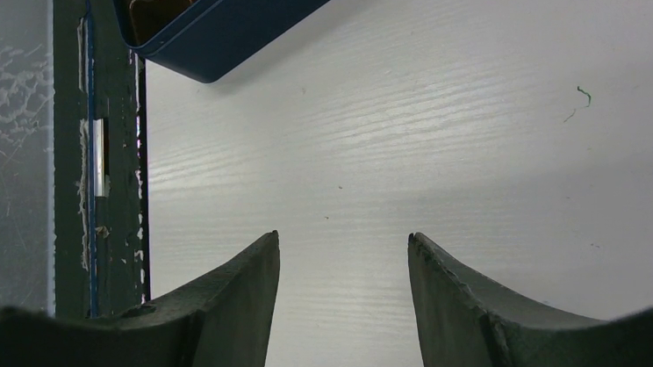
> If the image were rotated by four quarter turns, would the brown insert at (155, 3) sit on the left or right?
Left
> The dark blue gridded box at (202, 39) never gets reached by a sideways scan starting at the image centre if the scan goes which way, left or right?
Right
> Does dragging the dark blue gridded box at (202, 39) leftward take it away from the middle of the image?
Yes
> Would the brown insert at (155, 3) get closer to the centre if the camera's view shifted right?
No
